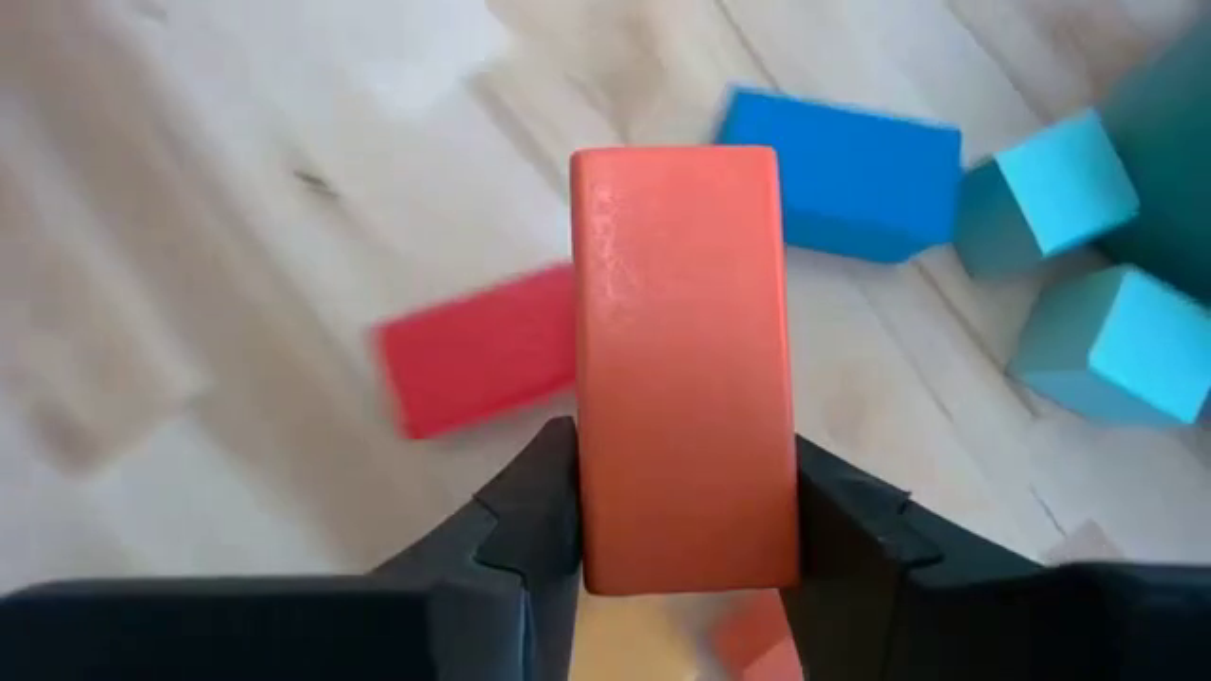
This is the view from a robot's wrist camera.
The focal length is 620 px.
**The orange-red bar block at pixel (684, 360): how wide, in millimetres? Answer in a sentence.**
The orange-red bar block at pixel (684, 360) is roughly 29 millimetres across.

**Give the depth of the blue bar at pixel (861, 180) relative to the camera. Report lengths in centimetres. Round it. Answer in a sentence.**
The blue bar at pixel (861, 180) lies at roughly 15 centimetres from the camera.

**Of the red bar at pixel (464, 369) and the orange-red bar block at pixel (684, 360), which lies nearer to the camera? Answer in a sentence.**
Comparing the red bar at pixel (464, 369) with the orange-red bar block at pixel (684, 360), the nearer to the camera is the orange-red bar block.

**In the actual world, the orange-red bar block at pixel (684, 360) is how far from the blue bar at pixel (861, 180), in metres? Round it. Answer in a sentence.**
The actual distance between the orange-red bar block at pixel (684, 360) and the blue bar at pixel (861, 180) is close to 0.10 metres.

